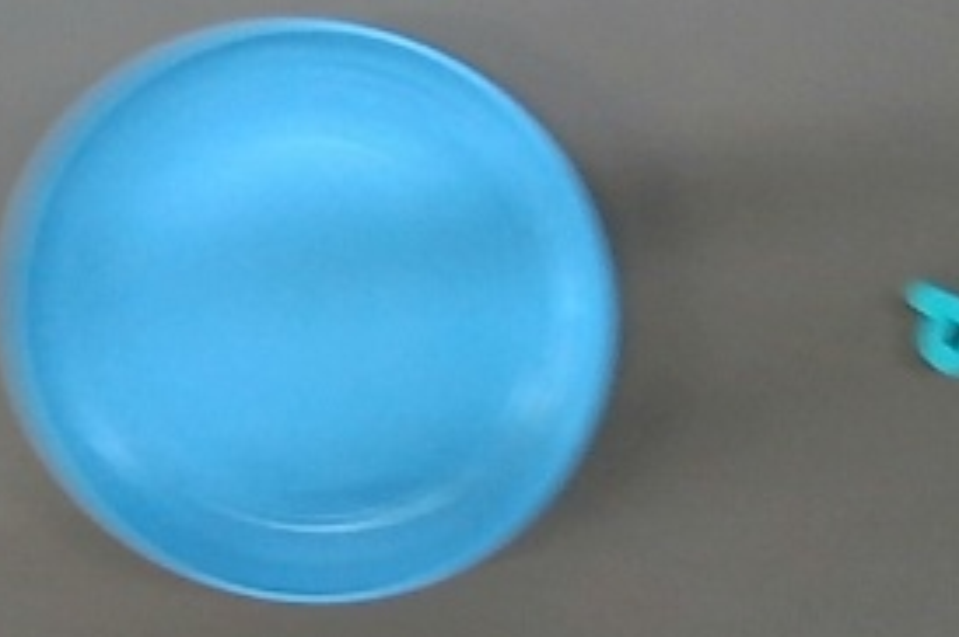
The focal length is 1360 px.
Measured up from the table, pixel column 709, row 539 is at 0 millimetres.
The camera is 454 millimetres above the table.
